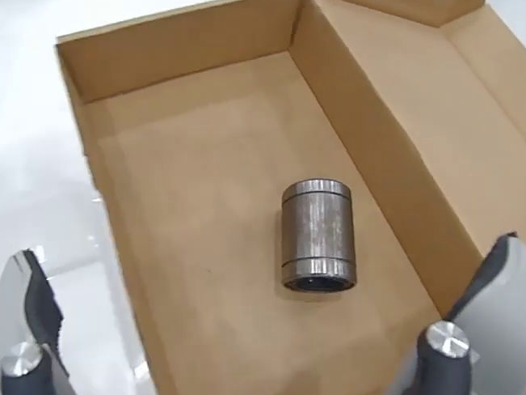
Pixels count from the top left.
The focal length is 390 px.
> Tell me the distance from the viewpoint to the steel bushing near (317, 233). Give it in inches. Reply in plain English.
Measured from the camera, the steel bushing near (317, 233) is 10in away.
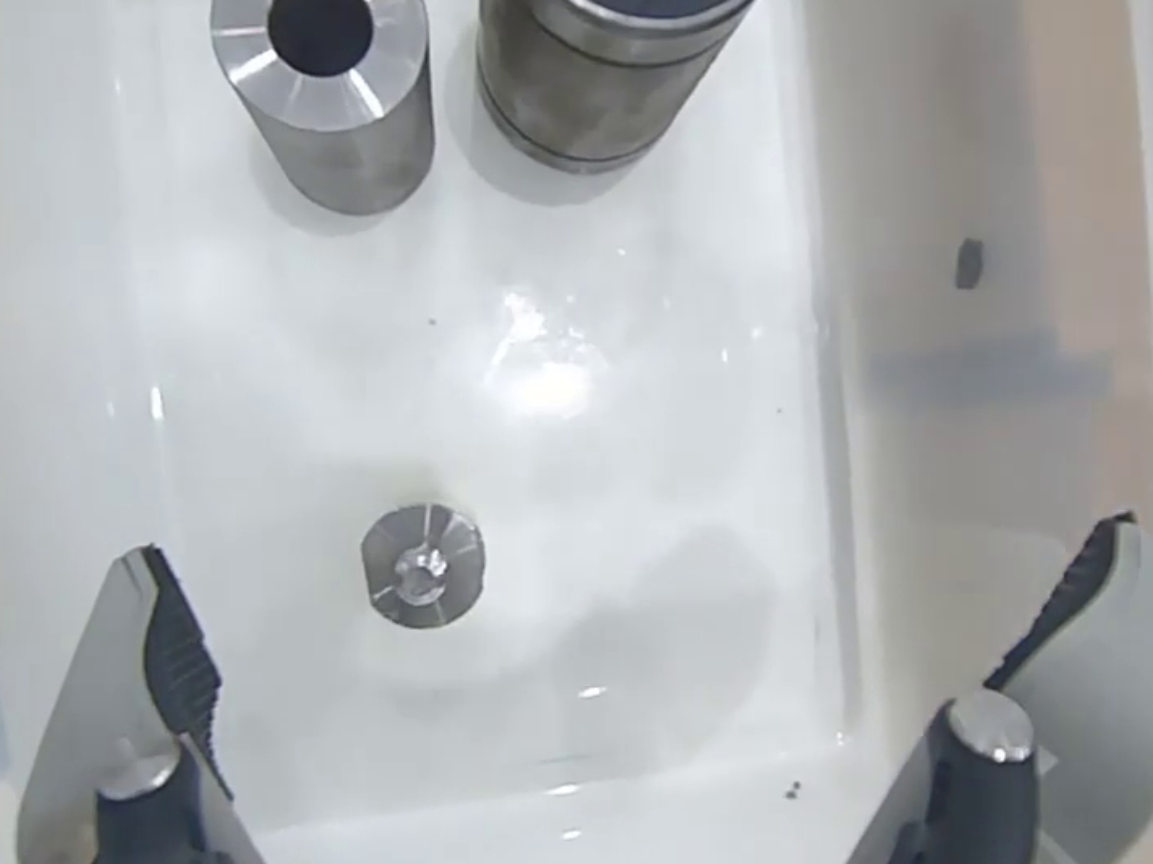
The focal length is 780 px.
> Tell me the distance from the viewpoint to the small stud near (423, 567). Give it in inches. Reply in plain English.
Measured from the camera, the small stud near (423, 567) is 6in away.
